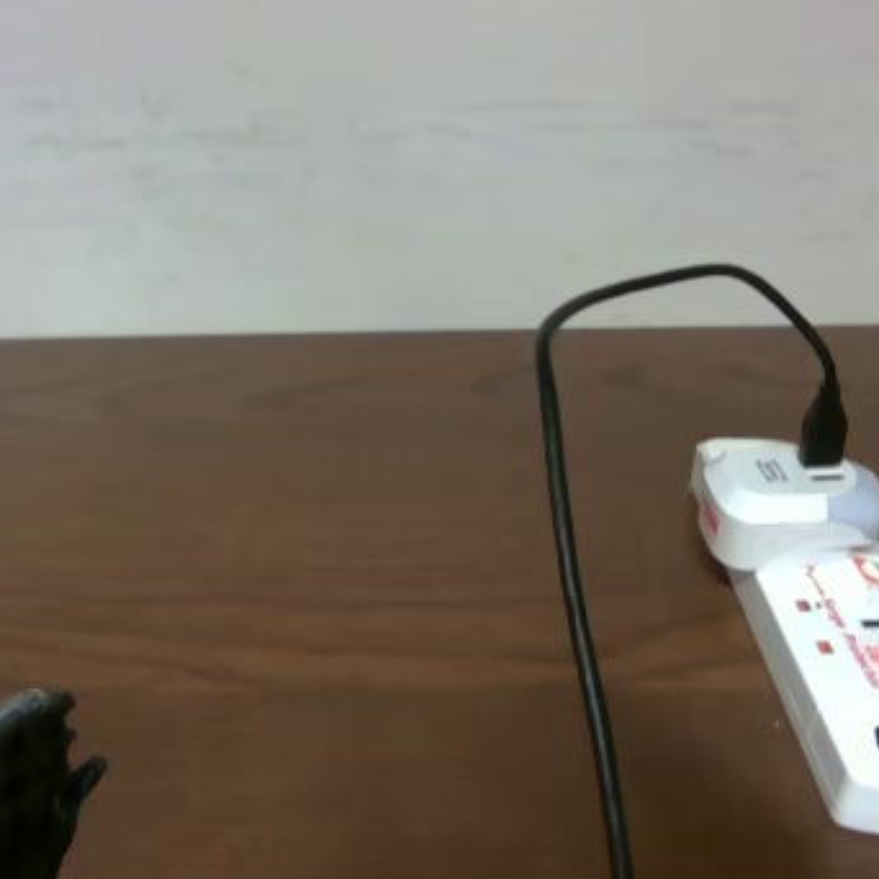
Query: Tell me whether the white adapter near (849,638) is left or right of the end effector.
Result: right
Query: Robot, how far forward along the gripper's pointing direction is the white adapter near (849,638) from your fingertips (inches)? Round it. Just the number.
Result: 7
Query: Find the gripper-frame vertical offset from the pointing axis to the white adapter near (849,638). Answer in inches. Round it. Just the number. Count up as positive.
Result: -4
